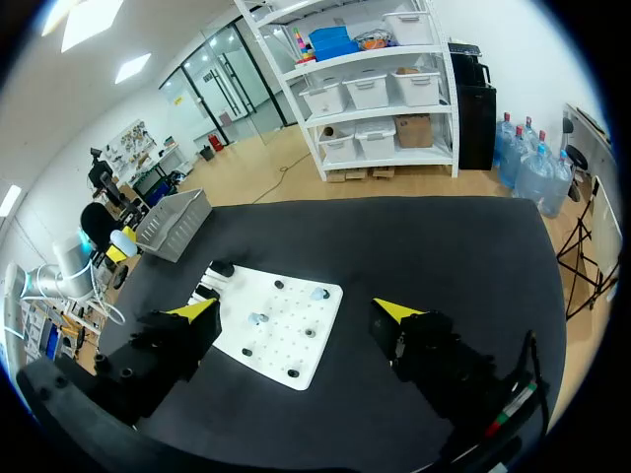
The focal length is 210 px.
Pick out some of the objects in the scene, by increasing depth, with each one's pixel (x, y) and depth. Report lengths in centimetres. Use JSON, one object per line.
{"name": "white pegboard", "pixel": [279, 327], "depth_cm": 27.8}
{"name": "gray plastic basket", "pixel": [169, 227], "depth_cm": 69.7}
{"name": "white storage bin", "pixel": [421, 88], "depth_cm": 89.1}
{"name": "white storage bin", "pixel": [367, 89], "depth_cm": 108.1}
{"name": "white metal shelf", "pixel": [396, 107], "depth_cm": 108.6}
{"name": "white storage bin", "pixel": [327, 98], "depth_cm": 124.6}
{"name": "white metal shelf", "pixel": [438, 154], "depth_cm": 126.4}
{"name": "cardboard box", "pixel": [413, 131], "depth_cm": 129.6}
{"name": "white storage bin", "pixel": [376, 136], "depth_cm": 132.4}
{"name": "white storage bin", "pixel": [343, 148], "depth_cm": 151.6}

